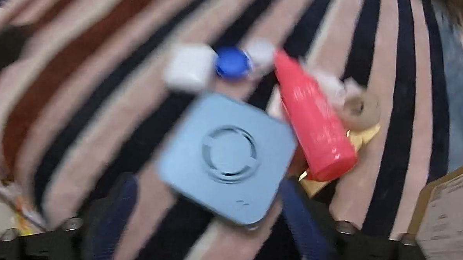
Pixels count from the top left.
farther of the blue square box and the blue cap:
The blue cap
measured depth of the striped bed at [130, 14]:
11.1 in
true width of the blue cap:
1.3 in
